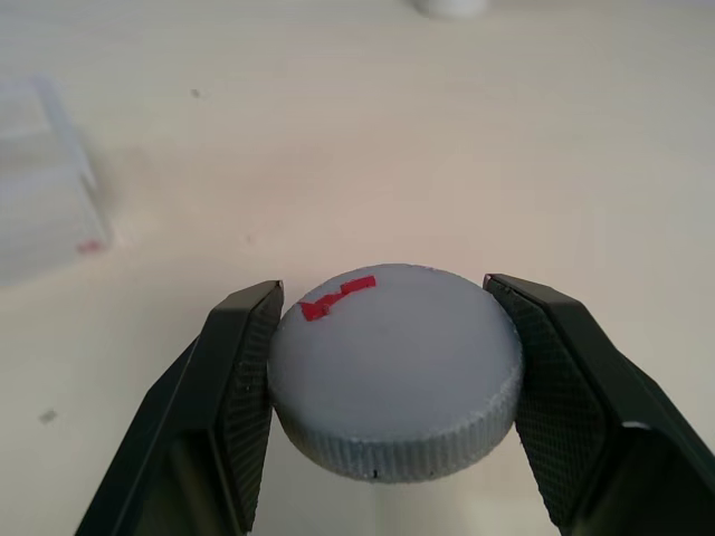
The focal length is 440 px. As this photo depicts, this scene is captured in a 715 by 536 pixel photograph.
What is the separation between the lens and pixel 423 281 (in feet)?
0.295

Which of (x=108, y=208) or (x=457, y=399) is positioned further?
(x=108, y=208)

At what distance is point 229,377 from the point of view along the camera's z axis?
0.064 meters

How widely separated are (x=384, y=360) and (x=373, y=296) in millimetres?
16

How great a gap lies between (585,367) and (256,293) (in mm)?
59

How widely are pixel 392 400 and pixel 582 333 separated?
0.032 metres

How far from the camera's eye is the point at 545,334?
0.238 feet

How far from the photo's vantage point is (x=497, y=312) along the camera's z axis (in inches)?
3.32

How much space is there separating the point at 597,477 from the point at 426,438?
0.024m

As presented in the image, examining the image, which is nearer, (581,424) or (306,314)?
(581,424)

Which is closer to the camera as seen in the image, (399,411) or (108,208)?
(399,411)

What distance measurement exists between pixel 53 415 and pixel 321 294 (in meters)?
0.108

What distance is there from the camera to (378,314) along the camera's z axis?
3.26 inches

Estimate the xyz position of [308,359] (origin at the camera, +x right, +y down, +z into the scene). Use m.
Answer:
(-0.008, 0.017, 0.077)

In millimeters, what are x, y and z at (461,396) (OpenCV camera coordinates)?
(17, 20, 68)

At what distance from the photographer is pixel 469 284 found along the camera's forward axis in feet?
0.298

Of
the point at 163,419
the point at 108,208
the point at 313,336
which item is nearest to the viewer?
the point at 163,419

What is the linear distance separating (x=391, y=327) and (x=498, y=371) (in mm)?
20

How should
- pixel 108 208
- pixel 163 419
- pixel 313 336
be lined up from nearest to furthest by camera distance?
pixel 163 419 → pixel 313 336 → pixel 108 208

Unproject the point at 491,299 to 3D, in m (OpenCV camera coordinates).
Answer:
(0.028, 0.007, 0.088)

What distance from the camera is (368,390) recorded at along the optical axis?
70 millimetres

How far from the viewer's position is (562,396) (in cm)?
6.7

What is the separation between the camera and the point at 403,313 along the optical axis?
8.3 cm
